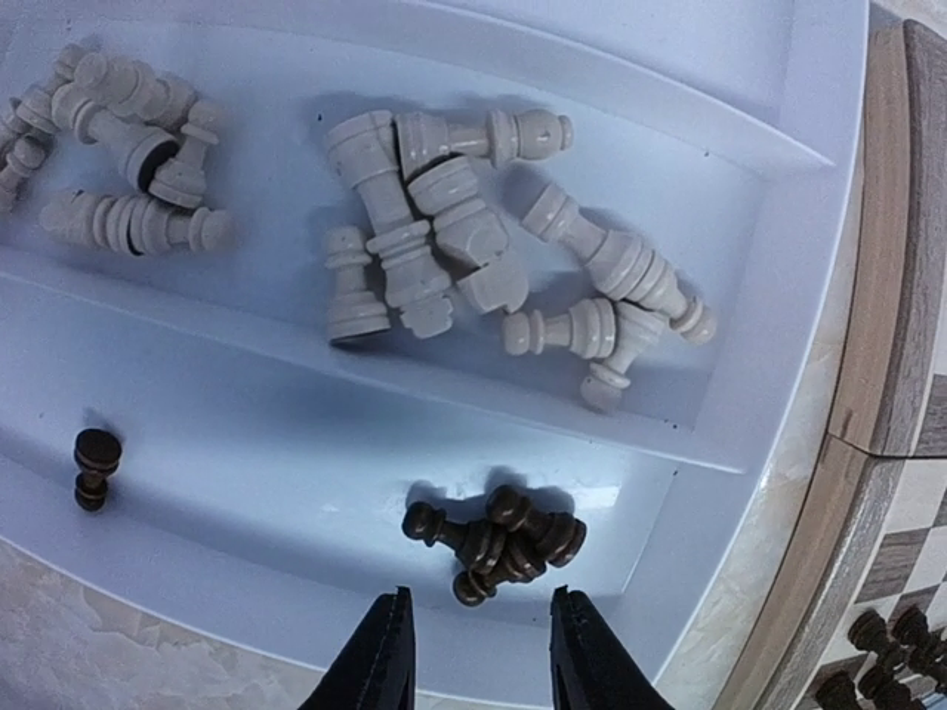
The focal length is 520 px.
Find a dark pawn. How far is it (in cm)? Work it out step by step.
Location: (557, 536)
Edge pixels: (493, 494), (578, 551)
Size in the image = √((578 - 493)² + (551 - 494)²) = 102 px
True size ≈ 2.8 cm
Distance = focal length · true size / size in the image = 520 · 2.8 / 102 = 14.3 cm
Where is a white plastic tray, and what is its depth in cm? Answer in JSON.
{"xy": [281, 447], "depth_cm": 14.1}
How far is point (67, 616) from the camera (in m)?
0.156
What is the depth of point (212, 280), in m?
0.131
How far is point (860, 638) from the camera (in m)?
0.136
